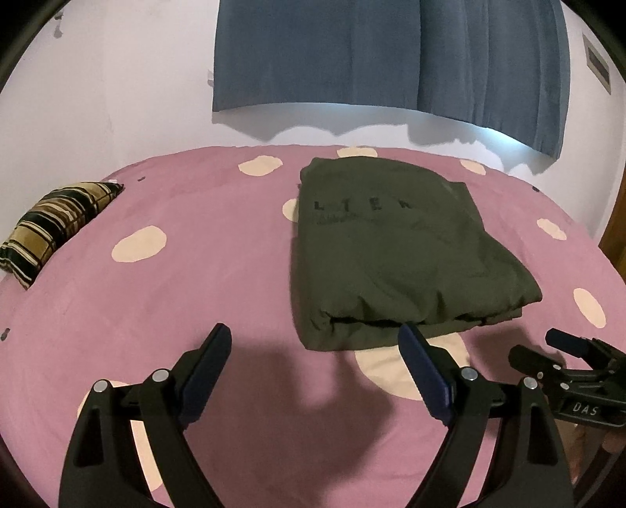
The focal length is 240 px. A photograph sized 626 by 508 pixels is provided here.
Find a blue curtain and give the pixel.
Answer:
[372, 50]

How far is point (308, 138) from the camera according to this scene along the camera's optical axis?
2.563 ft

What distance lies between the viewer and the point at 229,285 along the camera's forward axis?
242 millimetres

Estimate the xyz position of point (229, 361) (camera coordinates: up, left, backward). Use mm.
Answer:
(-80, 70, -176)

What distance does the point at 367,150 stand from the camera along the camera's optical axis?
0.582 meters

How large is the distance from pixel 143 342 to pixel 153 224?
0.245 metres

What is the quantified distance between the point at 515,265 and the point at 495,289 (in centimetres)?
4.8

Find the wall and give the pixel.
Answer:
(116, 86)

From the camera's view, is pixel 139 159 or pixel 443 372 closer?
pixel 443 372

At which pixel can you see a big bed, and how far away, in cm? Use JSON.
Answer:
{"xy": [219, 273], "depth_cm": 25.5}

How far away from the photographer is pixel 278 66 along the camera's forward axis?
52.7 centimetres

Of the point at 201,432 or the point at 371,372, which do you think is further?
the point at 371,372

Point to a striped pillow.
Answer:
(51,230)

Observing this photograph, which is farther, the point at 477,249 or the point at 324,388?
the point at 477,249

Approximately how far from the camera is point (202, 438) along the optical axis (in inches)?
4.88

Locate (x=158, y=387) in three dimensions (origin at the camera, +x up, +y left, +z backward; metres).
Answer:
(-0.041, 0.052, -0.060)

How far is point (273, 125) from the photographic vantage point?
0.747 m

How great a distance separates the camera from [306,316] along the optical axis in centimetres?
20.2

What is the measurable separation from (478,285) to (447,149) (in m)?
0.838

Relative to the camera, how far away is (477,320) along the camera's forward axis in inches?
7.50

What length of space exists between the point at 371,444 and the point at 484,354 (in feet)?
0.436
